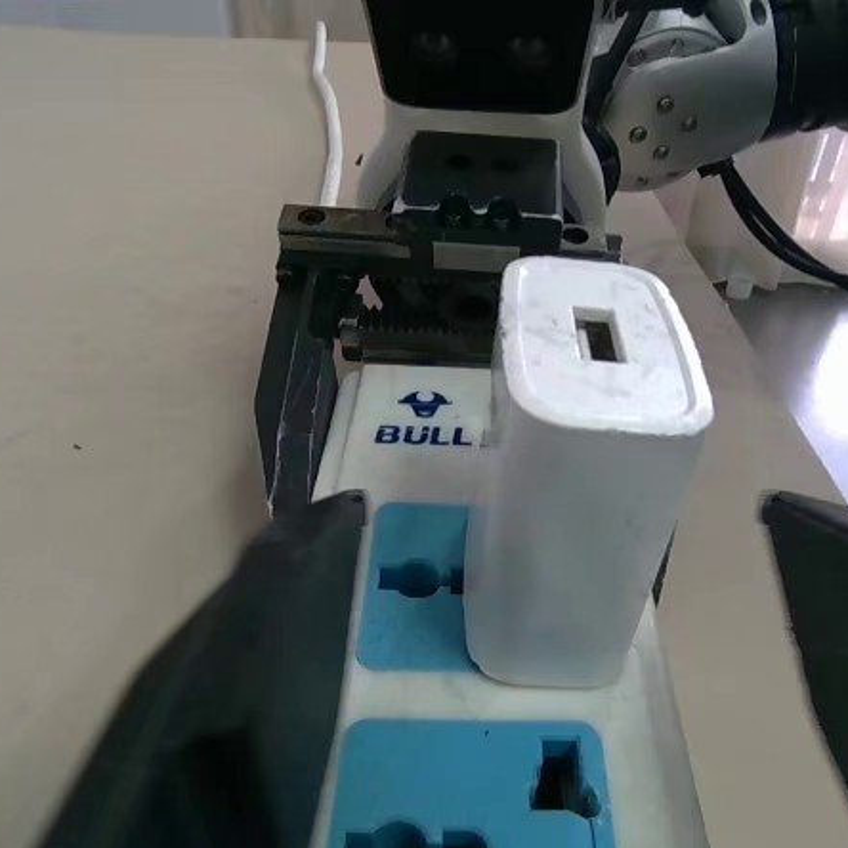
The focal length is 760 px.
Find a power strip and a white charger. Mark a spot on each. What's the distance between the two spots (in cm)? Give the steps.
Power strip: at (510, 766), depth ~ 10.1 cm
White charger: at (577, 497), depth ~ 8.9 cm
Gap across the image ~ 3.8 cm
Depth gap = 10.1 - 8.9 = 1.2 cm
Distance = sqrt(gap across the image**2 + depth gap**2) = sqrt(3.8**2 + 1.2**2) = 4.0 cm
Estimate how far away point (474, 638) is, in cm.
11.1
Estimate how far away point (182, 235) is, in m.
0.287
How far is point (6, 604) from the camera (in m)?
0.152
